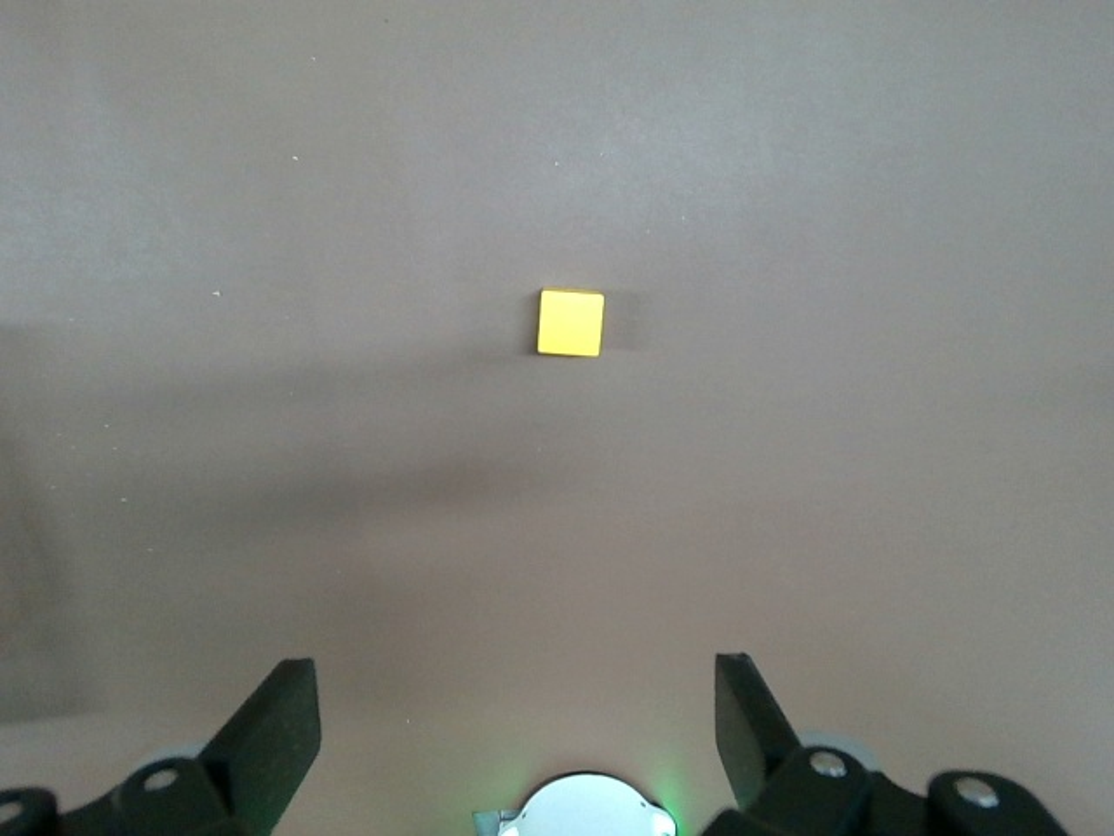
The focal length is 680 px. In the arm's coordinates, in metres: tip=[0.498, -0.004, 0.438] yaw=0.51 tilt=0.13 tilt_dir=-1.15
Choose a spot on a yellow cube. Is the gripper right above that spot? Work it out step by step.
Yellow cube: at (570, 324)
Going straight down, the gripper lands at: (549, 366)
Gap right in the image ≈ 0.017 m
Gap up in the image ≈ 0.041 m
Image right, in the arm's axes = (cos(yaw), sin(yaw)) = (cos(0.51), sin(0.51)) = (0.873, 0.488)
Image up, in the arm's axes = (-sin(yaw), cos(yaw)) = (-0.488, 0.873)
Move = gap right · image right + gap up · image up = 0.017 · (0.873, 0.488) + 0.041 · (-0.488, 0.873) = (-0.005, 0.044) m
Goal = tip + move = (0.498, -0.004) + (-0.005, 0.044) = (0.493, 0.040) m
Distance to move = √((-0.005)² + 0.044²) = 0.044 m
Lined up (within 0.02 m)? 0.044 ≥ 0.02, so no
